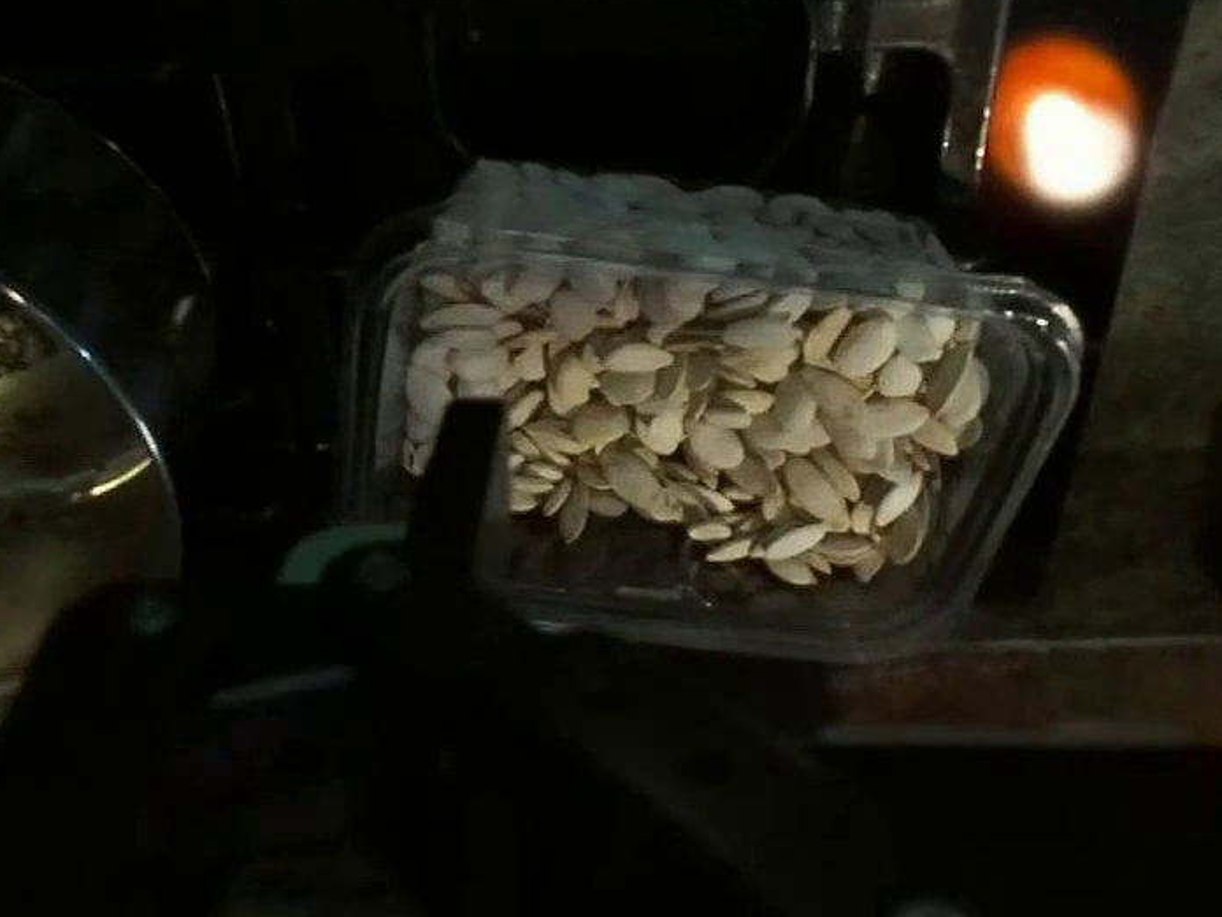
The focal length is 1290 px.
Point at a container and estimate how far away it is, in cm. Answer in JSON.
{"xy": [655, 310], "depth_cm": 33.6}
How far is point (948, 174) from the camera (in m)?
0.40
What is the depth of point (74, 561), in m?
0.40
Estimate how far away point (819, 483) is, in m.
0.37
